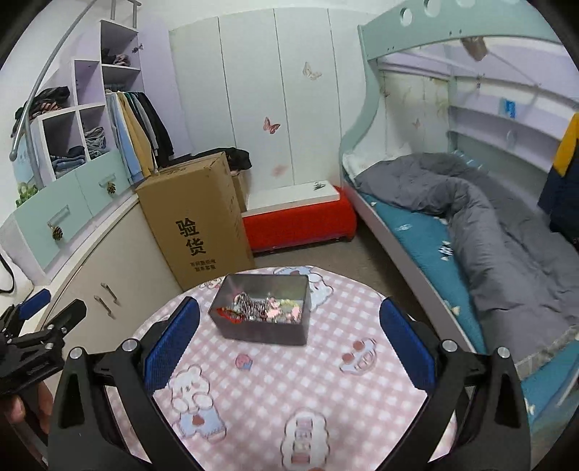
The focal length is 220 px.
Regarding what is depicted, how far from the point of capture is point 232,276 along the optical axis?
1.240ft

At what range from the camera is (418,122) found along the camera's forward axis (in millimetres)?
1501

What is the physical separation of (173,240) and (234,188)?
0.474 metres

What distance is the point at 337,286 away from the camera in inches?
15.77

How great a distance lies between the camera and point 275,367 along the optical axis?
289 millimetres

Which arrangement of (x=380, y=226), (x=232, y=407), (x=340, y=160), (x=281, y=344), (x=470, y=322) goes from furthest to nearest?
(x=340, y=160), (x=380, y=226), (x=470, y=322), (x=281, y=344), (x=232, y=407)

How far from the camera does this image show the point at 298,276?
35.3cm

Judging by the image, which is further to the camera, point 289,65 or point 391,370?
point 289,65

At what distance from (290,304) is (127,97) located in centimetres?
141.0

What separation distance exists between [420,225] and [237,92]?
4.722 ft

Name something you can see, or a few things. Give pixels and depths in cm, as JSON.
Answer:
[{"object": "tall cardboard box", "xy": [197, 221], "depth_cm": 103.5}]

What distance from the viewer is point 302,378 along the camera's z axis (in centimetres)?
26.9

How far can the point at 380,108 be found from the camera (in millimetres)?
1443

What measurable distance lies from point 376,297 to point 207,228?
35.85 inches

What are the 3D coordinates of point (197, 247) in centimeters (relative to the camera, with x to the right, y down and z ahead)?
(-48.6, 6.4, 111.6)

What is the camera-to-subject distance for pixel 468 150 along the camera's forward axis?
1.429 meters

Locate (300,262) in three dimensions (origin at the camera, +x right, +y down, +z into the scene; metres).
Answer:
(0.083, 0.186, 1.563)

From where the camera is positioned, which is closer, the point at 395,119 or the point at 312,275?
the point at 312,275
